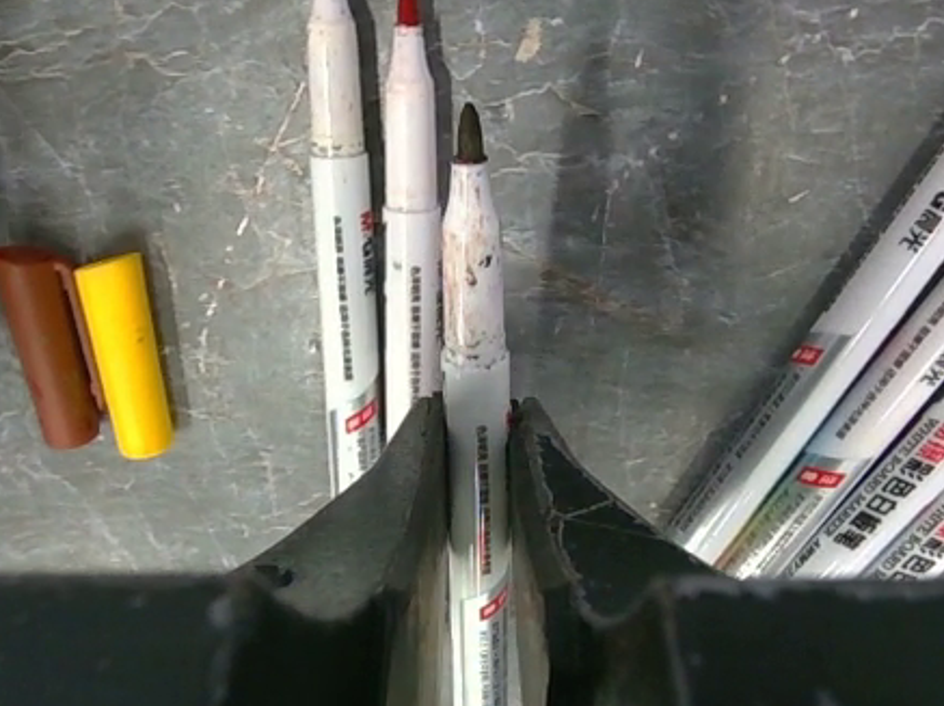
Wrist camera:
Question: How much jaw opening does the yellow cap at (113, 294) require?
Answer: 0.011 m.

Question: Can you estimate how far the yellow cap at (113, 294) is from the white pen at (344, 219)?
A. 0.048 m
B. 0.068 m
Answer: A

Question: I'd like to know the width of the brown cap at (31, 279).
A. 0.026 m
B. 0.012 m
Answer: B

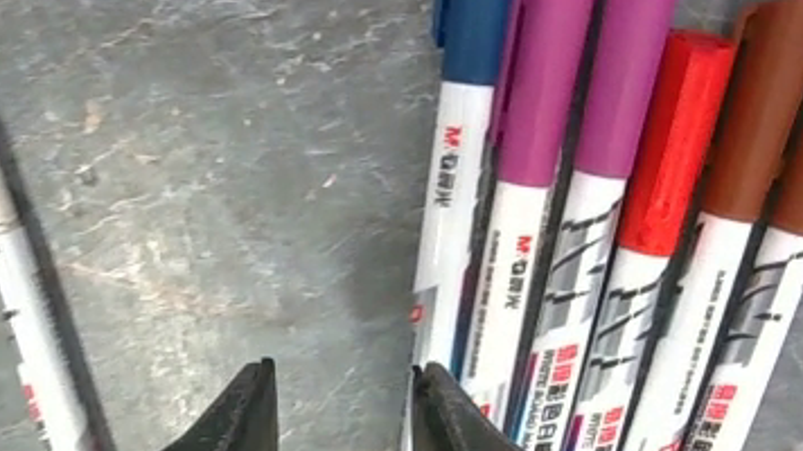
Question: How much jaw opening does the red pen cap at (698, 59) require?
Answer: 0.011 m.

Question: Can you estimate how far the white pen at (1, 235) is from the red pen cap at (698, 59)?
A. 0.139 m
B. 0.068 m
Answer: A

